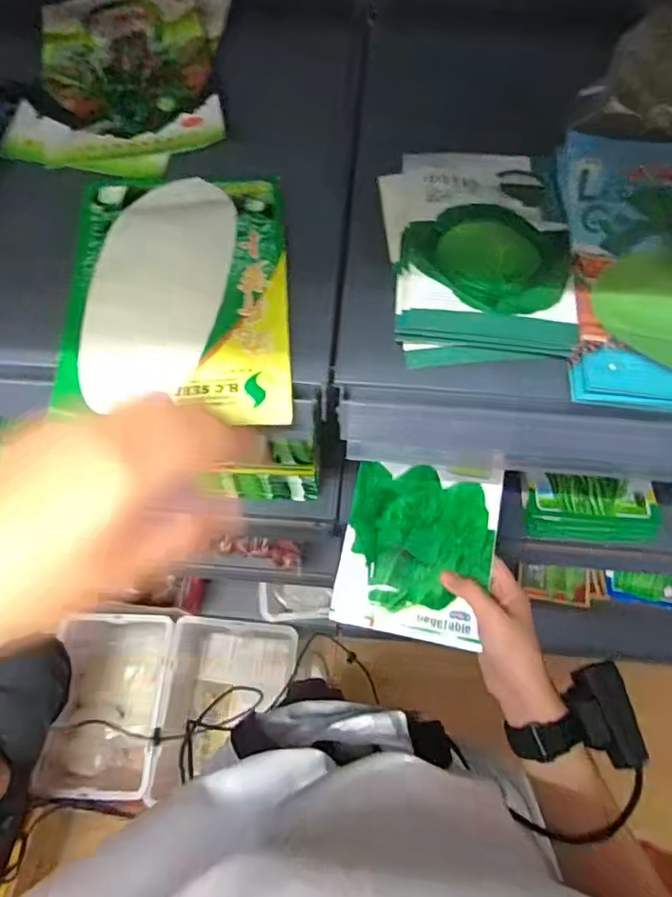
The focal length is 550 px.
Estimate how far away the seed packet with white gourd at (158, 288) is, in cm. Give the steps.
Endpoints: (231, 181), (232, 423)
Real span ≈ 14.5 cm
Span in the image = √((232 − 231)² + (423 − 181)²) = 242 px
Distance = focal length × real span ÷ span in the image = 550 × 14.5 ÷ 242 = 33.0 cm
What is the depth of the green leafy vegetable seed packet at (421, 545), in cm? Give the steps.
Endpoints: (429, 465), (404, 637)
Real span ≈ 15.4 cm
Span in the image = √((429 − 404)² + (637 − 465)²) = 174 px
Distance = focal length × real span ÷ span in the image = 550 × 15.4 ÷ 174 = 48.7 cm
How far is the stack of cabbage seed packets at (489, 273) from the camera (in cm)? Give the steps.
Endpoints: (477, 154), (477, 363)
Real span ≈ 12.3 cm
Span in the image = 363 − 154 = 209 px
Distance = focal length × real span ÷ span in the image = 550 × 12.3 ÷ 209 = 32.4 cm
